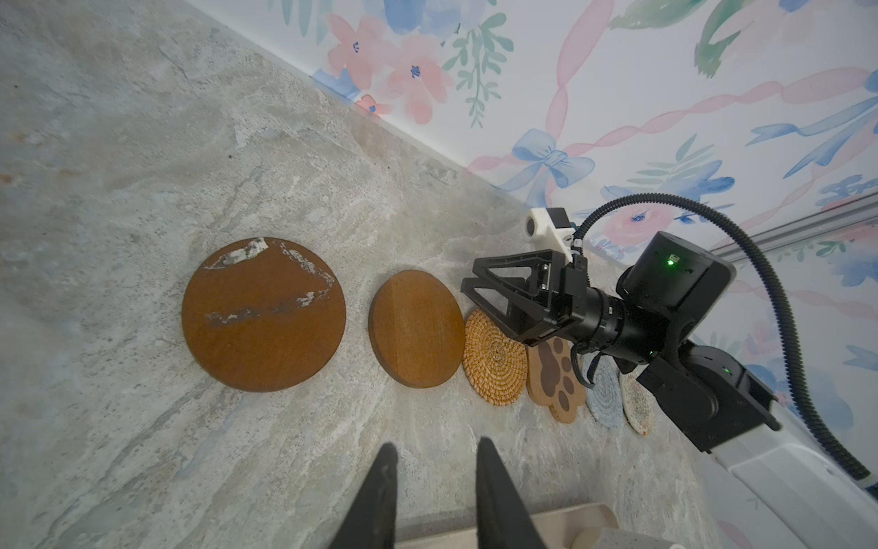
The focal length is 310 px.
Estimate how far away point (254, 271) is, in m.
0.229
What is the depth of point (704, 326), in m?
0.691
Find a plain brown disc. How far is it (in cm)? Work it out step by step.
Position in the image: (263, 300)
Edge pixels: (263, 238), (263, 391)
Size in pixels = 391 - 238 = 153 px
Real size: about 10.7 cm
Depth = focal length * real size / size in pixels = 310 * 10.7 / 153 = 21.7 cm
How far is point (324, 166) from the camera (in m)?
0.310
